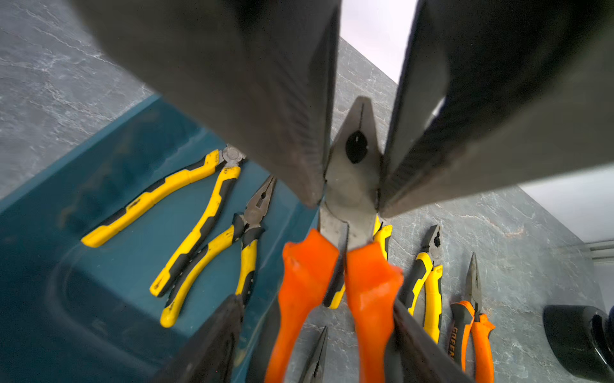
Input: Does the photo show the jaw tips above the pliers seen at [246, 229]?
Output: No.
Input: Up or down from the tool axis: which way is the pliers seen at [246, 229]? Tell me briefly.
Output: The gripper should go down.
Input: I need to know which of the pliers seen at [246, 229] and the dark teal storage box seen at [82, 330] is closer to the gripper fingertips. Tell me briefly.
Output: The nearer one: the pliers.
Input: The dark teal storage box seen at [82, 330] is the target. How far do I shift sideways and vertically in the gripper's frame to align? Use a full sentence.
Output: The gripper should go 16.0 cm to the left and 6.4 cm down.
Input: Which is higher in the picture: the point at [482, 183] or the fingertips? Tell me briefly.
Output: In the picture, the point at [482, 183] appears higher than the fingertips.
